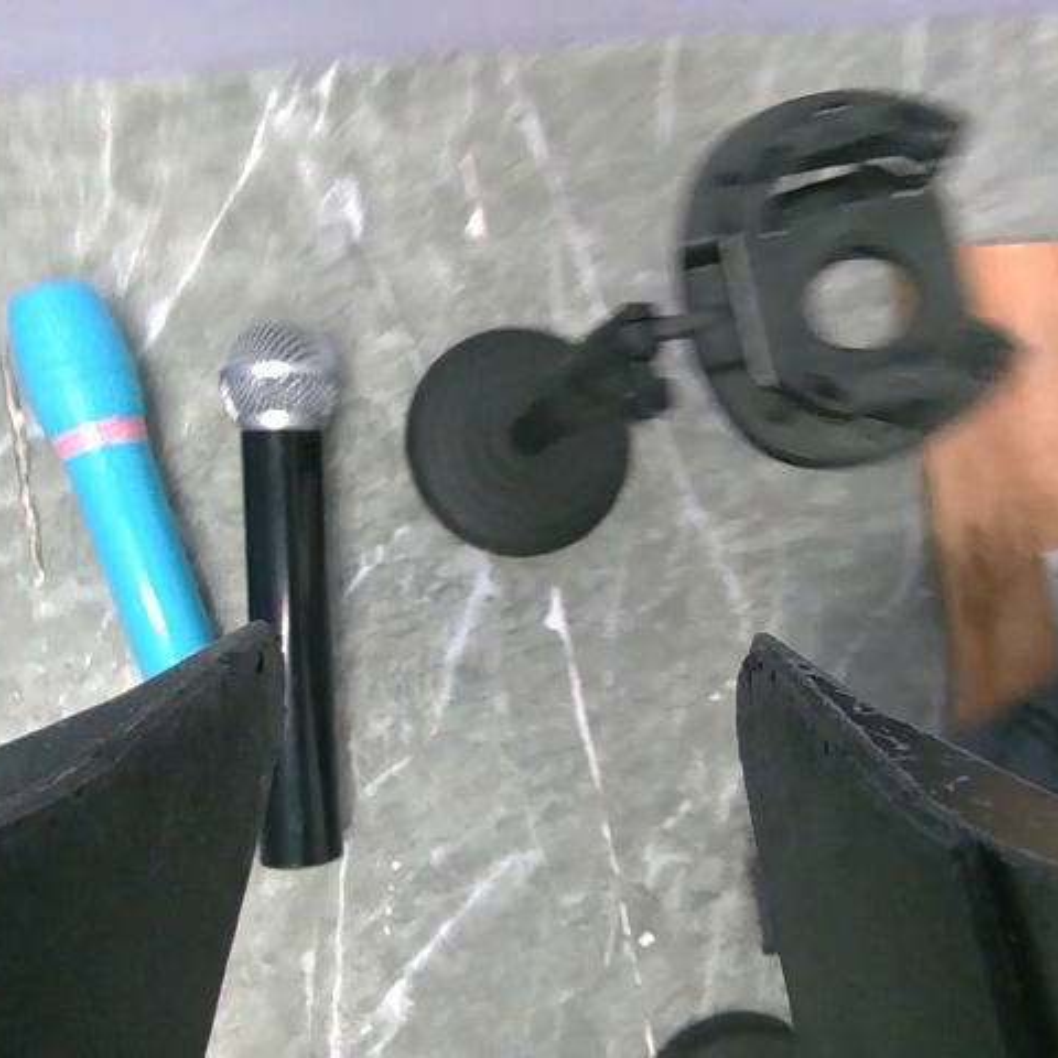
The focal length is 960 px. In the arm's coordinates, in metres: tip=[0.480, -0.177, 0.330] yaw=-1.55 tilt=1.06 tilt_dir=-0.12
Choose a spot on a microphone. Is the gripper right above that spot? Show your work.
Microphone: at (283, 362)
Going straight down, the gripper lands at: (377, 669)
Error right in the picture ≈ -0.047 m
Error up in the picture ≈ 0.124 m
Picture right, in the arm's axes = (cos(yaw), sin(yaw)) = (cos(-1.55), sin(-1.55)) = (0.021, -1.000)
Picture up, in the arm's axes = (-sin(yaw), cos(yaw)) = (1.000, 0.021)
Move = error right × picture right + error up × picture up = -0.047 × (0.021, -1.000) + 0.124 × (1.000, 0.021) = (0.123, 0.050) m
Target = tip + move = (0.480, -0.177) + (0.123, 0.050) = (0.603, -0.127) m
Length of the move = √(0.123² + 0.050²) = 0.133 m
Lined up (within 0.02 m)? 0.133 ≥ 0.02, so no
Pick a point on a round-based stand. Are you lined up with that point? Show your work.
Round-based stand: at (516, 501)
Going straight down, the gripper lands at: (377, 669)
Error right in the picture ≈ 0.060 m
Error up in the picture ≈ 0.079 m
Picture right, in the arm's axes = (cos(yaw), sin(yaw)) = (cos(-1.55), sin(-1.55)) = (0.021, -1.000)
Picture up, in the arm's axes = (-sin(yaw), cos(yaw)) = (1.000, 0.021)
Move = error right × picture right + error up × picture up = 0.060 × (0.021, -1.000) + 0.079 × (1.000, 0.021) = (0.080, -0.058) m
Target = tip + move = (0.480, -0.177) + (0.080, -0.058) = (0.560, -0.235) m
Length of the move = √(0.080² + (-0.058)²) = 0.099 m
Lined up (within 0.02 m)? 0.099 ≥ 0.02, so no
